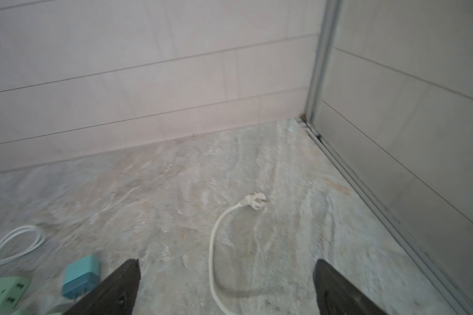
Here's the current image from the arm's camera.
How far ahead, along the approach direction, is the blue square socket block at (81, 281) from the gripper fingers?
110 mm

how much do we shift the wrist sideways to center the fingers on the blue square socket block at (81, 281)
left: 210 mm

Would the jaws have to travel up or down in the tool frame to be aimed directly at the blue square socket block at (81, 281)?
down

